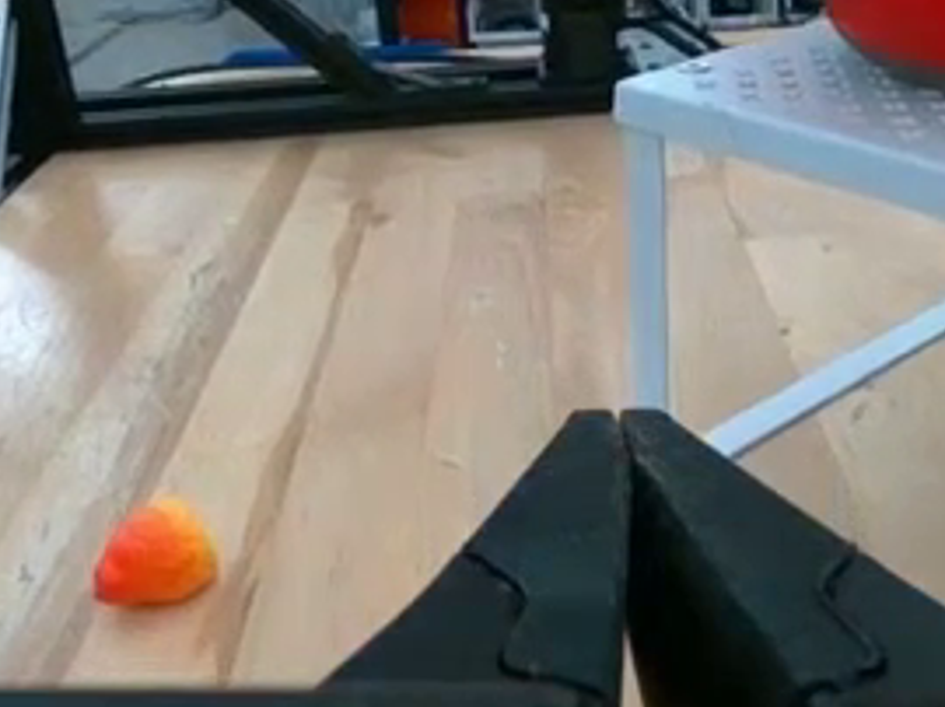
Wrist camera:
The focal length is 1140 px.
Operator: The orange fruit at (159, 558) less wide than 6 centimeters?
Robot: yes
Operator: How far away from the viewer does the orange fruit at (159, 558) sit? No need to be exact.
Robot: ~34 centimeters
